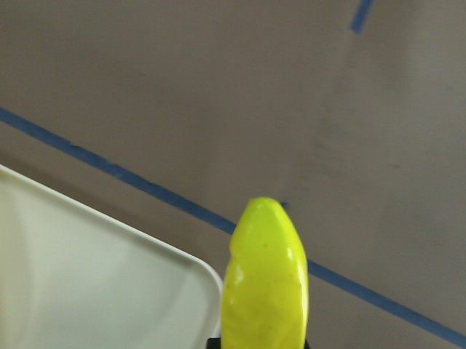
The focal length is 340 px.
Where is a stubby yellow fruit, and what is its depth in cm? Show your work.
Location: (264, 303)
Endpoints: (226, 273), (306, 273)
Size in the image = 306 - 226 = 80 px
Real size ~ 3.1 cm
Distance = focal length * real size / size in the image = 340 * 3.1 / 80 = 13.2 cm
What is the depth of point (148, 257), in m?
0.27
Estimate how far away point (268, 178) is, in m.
0.29
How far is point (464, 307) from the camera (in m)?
0.30
